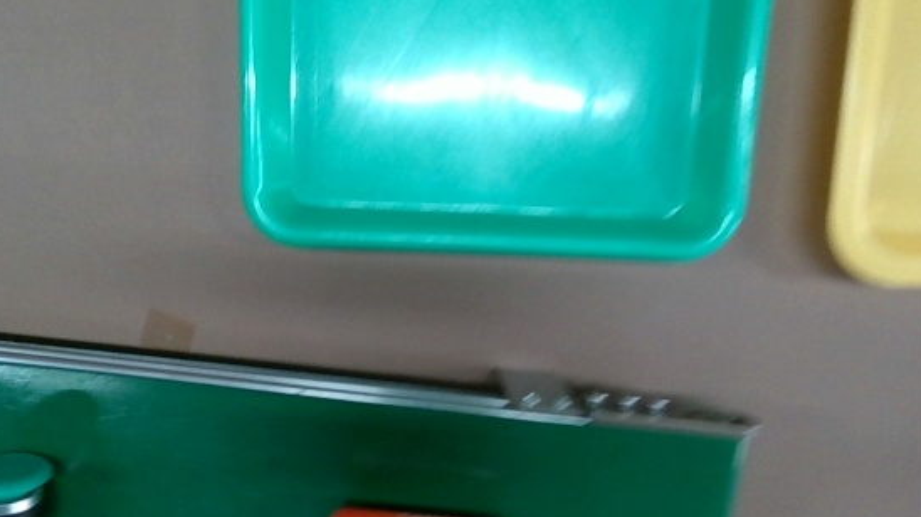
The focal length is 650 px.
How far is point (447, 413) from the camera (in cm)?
30.4
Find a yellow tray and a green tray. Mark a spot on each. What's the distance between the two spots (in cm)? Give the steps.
Yellow tray: pixel (881, 195), depth ≈ 33.4 cm
Green tray: pixel (478, 78), depth ≈ 33.8 cm
Gap across the image ≈ 21.8 cm
Depth gap = 33.8 - 33.4 = 0.4 cm
Total distance = √(gap across the image² + depth gap²) = √(21.8² + 0.4²) = 21.8 cm
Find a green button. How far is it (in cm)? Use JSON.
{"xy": [2, 477], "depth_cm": 31.1}
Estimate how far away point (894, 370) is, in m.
0.35
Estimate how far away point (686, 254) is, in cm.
32.5
